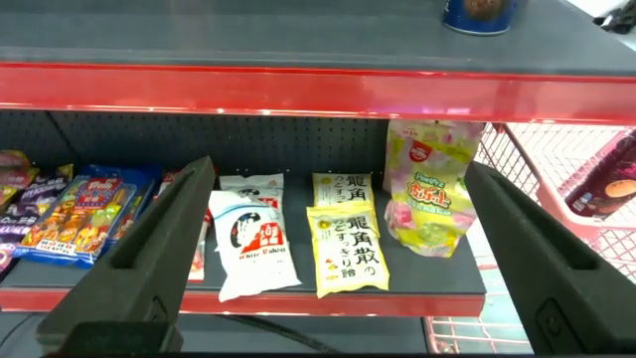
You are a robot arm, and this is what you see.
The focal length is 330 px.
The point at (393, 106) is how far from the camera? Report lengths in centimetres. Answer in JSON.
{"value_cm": 24.8}
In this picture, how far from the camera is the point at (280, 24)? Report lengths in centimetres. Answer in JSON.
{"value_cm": 29.7}
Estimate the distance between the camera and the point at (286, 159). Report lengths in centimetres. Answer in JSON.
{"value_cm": 62.8}
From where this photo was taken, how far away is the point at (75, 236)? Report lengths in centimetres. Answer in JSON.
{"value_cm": 52.4}
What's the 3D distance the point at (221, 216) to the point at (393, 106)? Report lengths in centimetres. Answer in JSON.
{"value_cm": 35.6}
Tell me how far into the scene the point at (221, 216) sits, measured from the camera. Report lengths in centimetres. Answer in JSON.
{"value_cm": 51.5}
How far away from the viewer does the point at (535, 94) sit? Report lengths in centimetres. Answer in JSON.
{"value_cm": 24.3}
